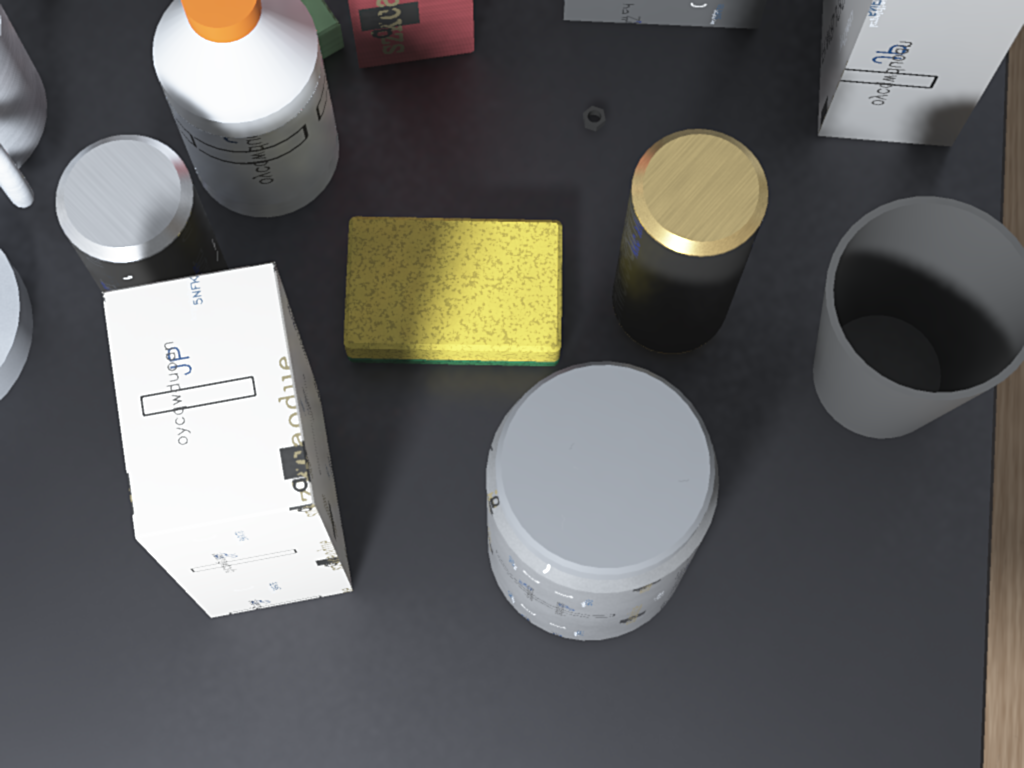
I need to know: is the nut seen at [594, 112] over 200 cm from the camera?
No.

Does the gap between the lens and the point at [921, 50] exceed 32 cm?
Yes.

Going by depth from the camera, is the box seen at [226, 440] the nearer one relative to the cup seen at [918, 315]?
Yes.

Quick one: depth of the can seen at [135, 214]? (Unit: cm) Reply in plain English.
About 69.2 cm.

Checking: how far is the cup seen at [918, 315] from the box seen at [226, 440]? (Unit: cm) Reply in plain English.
It comes to 33.8 cm.

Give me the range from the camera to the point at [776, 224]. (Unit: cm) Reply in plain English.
The point at [776, 224] sits about 83.6 cm away.

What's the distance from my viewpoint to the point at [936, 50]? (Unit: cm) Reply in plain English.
Maybe 75.9 cm.

